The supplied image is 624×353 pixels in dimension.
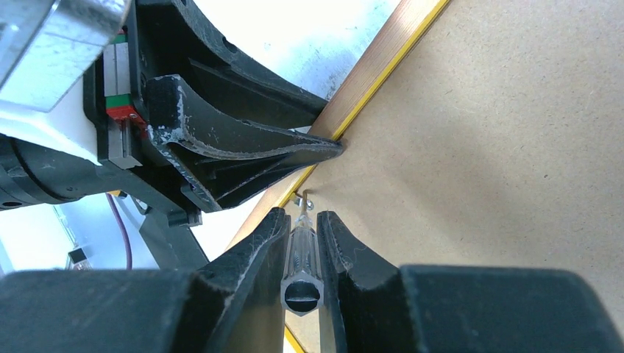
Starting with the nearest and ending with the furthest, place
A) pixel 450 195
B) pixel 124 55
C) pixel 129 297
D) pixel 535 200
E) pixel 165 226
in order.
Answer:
pixel 129 297 < pixel 124 55 < pixel 535 200 < pixel 450 195 < pixel 165 226

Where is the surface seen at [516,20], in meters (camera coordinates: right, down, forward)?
(0.083, -0.062, 0.127)

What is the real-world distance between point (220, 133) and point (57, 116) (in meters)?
0.049

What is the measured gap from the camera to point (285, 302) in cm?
9.5

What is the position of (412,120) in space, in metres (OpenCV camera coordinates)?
(0.054, -0.029, 0.166)

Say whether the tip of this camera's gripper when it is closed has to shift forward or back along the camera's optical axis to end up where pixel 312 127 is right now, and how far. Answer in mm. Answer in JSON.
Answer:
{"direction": "forward", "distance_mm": 45}

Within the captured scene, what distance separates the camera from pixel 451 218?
171mm

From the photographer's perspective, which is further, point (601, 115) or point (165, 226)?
point (165, 226)

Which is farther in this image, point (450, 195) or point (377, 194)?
point (377, 194)

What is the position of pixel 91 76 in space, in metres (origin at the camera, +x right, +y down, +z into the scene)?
(-0.065, -0.030, 0.094)

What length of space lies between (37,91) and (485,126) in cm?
16.0

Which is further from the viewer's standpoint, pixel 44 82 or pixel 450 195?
pixel 450 195

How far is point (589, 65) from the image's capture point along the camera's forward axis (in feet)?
0.388

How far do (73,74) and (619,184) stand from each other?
18.4 cm

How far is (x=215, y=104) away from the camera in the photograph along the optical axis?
0.527 ft

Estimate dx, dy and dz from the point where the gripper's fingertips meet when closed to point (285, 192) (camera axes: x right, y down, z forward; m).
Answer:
(-0.014, -0.006, 0.087)

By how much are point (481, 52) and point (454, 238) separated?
0.312 ft

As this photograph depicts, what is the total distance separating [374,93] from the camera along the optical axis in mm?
172

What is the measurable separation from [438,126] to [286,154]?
78mm

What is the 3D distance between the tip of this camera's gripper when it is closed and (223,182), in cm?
4.5

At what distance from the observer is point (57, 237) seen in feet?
2.500

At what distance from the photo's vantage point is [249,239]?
10.1 cm

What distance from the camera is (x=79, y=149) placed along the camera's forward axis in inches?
3.52

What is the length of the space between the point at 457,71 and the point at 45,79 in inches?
5.84

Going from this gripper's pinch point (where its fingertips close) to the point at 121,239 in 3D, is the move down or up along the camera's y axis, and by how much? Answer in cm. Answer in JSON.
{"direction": "down", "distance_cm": 9.1}

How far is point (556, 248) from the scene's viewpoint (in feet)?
0.475

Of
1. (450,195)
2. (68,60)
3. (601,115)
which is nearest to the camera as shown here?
(68,60)
